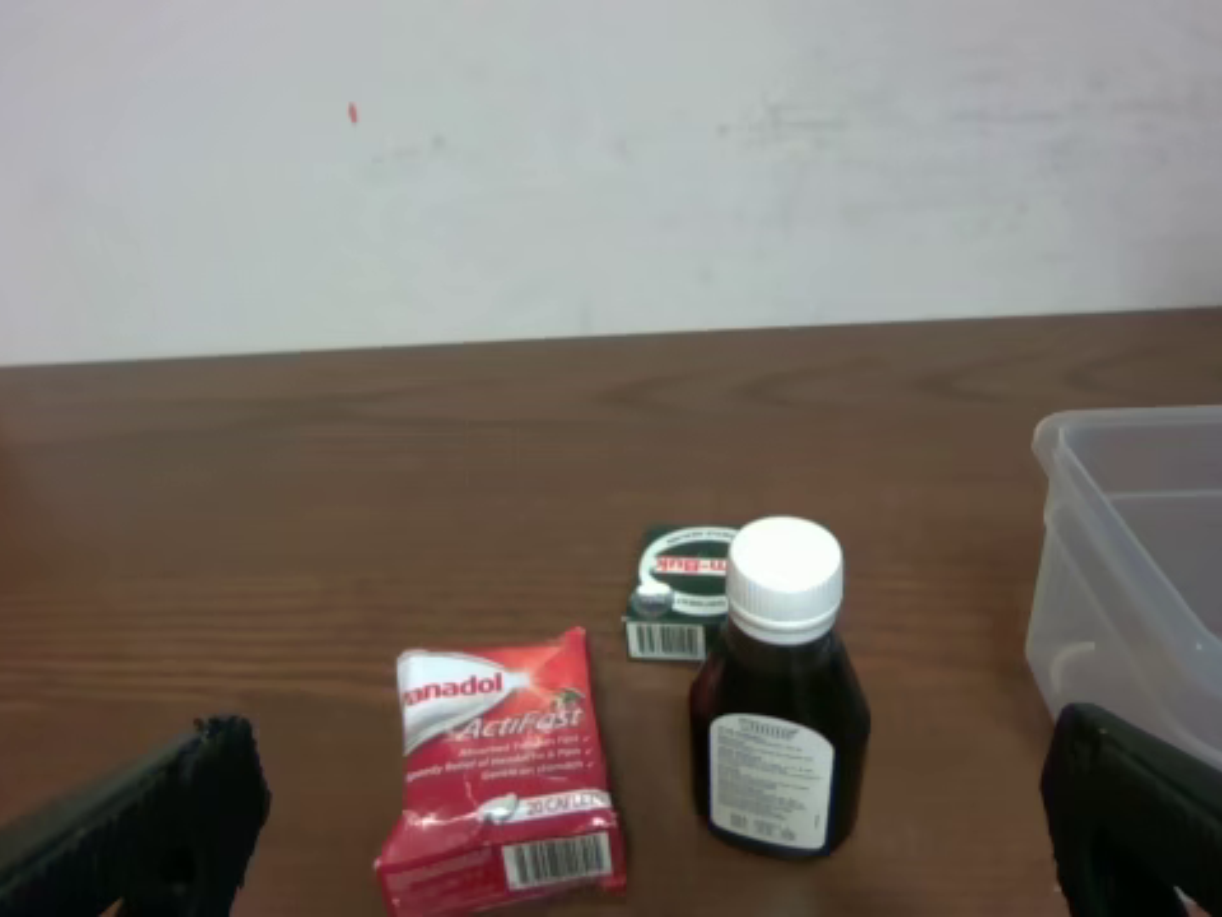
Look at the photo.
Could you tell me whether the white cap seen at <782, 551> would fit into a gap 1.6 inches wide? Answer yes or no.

yes

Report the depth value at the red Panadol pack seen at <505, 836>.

9.3 inches

